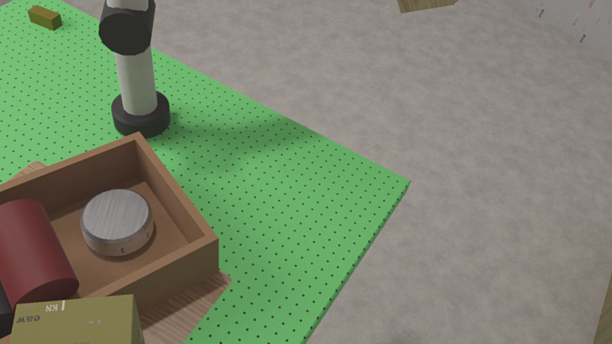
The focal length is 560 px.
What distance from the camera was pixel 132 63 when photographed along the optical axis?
740 millimetres

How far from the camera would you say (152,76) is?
0.782 metres

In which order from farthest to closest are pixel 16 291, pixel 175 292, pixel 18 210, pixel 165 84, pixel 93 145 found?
pixel 165 84, pixel 93 145, pixel 175 292, pixel 18 210, pixel 16 291

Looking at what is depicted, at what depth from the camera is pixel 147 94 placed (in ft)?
2.586

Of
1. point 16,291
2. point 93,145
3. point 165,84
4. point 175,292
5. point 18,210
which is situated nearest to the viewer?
point 16,291

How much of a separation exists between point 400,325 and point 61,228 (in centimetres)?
123.5

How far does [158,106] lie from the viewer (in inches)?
32.51

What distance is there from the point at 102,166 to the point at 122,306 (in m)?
0.301

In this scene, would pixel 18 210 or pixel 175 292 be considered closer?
pixel 18 210

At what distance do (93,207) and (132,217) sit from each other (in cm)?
5.1

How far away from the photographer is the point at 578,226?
2056 mm

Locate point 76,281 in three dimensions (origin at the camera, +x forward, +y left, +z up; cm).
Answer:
(58.6, 24.1, -11.5)

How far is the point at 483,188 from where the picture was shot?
2.131m

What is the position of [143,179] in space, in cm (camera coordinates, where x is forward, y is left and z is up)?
(77.2, 22.5, -1.1)

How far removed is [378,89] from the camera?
2451 millimetres

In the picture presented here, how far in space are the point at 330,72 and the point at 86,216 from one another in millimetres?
1912

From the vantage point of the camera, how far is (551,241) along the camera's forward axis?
1.995 m

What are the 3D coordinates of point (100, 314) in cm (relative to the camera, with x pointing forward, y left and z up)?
(45.9, 16.9, -11.7)

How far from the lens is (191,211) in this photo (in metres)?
0.658

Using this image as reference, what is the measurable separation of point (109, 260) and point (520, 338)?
144.1 cm

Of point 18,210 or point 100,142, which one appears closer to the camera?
point 18,210

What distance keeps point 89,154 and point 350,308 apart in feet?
3.918
